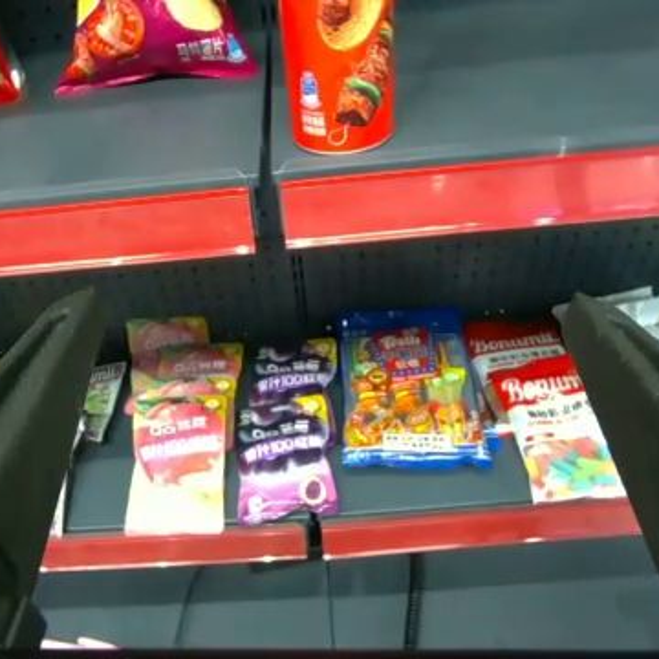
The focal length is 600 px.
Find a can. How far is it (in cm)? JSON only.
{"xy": [335, 30], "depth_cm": 31.8}
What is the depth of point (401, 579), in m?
0.976
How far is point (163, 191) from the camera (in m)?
0.348
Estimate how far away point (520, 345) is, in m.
0.754
